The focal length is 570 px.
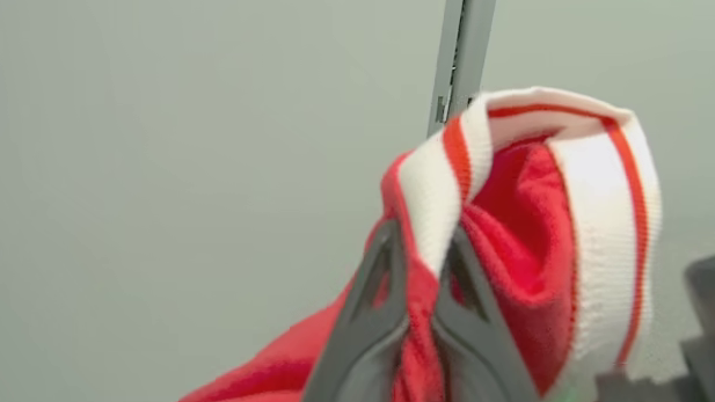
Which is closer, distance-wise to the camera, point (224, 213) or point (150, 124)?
point (150, 124)

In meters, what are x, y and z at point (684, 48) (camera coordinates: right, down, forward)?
(0.627, -0.294, 1.030)

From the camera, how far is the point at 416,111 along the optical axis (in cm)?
76.0

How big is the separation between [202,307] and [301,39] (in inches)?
13.36

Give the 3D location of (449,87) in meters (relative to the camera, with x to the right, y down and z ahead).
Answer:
(0.130, -0.158, 0.778)

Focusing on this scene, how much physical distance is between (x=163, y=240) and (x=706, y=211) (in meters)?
1.26

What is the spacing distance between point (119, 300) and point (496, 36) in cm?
59.1

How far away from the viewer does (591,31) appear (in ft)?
2.89

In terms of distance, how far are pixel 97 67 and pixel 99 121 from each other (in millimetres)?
52

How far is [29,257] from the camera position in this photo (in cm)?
58.0

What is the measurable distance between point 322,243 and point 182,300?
187mm

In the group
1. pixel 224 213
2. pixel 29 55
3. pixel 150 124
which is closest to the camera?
pixel 29 55

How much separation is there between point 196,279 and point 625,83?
2.589 ft

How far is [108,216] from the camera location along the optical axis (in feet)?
1.99

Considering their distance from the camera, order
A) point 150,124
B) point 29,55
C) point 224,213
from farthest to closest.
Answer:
point 224,213
point 150,124
point 29,55

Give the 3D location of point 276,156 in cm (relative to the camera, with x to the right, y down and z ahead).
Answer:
(-9.2, -5.3, 67.9)

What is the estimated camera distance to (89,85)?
55.2cm

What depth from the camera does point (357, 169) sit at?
2.443ft

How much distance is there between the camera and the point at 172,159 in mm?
617

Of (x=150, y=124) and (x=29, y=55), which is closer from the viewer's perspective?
(x=29, y=55)

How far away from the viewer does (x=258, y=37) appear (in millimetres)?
616

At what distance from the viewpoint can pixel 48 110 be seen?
54.2 centimetres
